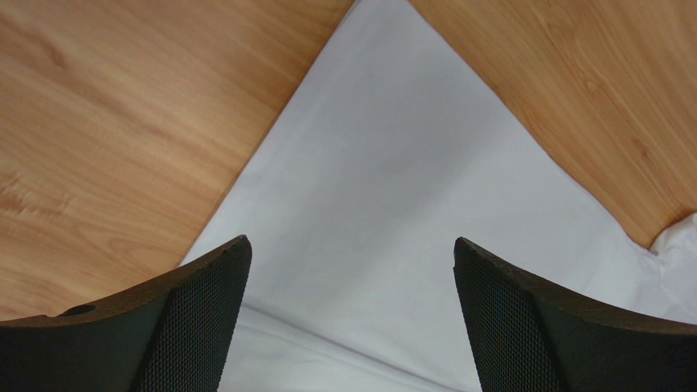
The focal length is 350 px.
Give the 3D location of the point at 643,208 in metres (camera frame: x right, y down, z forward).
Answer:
(0.261, 0.008, 0.313)

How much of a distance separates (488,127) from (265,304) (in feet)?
0.698

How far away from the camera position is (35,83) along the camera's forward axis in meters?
0.185

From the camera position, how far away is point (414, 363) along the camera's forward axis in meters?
0.340

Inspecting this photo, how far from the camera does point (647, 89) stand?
0.261 meters

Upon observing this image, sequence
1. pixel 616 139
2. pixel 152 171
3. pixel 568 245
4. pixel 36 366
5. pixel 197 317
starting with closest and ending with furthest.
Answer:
pixel 36 366 < pixel 197 317 < pixel 152 171 < pixel 616 139 < pixel 568 245

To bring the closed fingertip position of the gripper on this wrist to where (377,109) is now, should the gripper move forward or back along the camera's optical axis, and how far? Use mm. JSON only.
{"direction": "forward", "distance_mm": 79}

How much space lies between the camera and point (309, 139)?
0.747ft

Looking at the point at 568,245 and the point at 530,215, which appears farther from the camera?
the point at 568,245

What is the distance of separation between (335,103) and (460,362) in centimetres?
28.8

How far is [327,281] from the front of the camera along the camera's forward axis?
27.8 cm

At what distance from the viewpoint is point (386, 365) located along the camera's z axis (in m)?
0.334

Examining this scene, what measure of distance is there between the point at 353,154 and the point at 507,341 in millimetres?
162

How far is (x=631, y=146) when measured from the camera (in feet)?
0.921

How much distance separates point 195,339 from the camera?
3.84 inches

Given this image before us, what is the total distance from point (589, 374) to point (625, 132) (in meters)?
0.284

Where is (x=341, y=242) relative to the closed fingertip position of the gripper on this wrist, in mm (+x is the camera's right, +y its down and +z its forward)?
(-8, 13, 116)

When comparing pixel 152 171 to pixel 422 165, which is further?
pixel 422 165

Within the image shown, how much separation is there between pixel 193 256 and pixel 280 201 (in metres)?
0.073

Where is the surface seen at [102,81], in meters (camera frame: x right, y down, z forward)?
(-0.137, -0.064, 0.191)

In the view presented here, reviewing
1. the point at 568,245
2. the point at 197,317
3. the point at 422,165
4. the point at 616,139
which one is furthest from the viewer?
the point at 568,245

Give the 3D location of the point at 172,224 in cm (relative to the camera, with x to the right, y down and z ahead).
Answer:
(-12.0, 1.6, 23.3)

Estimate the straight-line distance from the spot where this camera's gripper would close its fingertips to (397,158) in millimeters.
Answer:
112

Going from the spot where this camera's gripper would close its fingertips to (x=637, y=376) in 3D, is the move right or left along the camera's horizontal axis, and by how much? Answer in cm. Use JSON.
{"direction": "right", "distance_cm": 4.5}

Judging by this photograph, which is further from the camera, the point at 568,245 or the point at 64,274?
the point at 568,245

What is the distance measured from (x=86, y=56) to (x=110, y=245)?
0.117m

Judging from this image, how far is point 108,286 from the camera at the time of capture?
0.796ft
